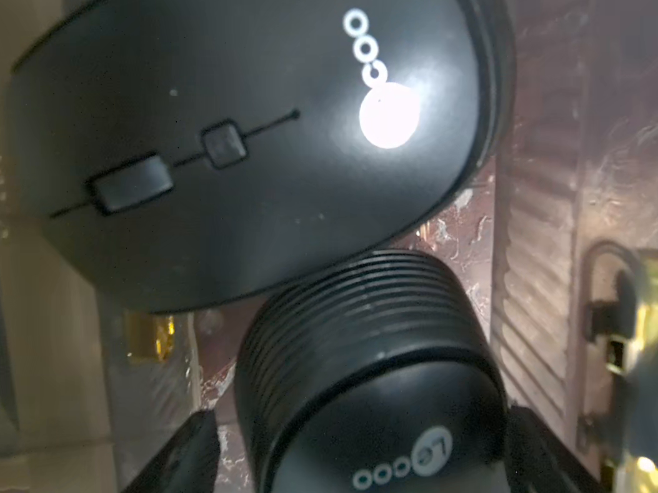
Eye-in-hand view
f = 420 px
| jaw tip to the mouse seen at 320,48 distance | 0.077 m |
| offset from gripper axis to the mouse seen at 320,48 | 0.007 m left, 0.075 m up |
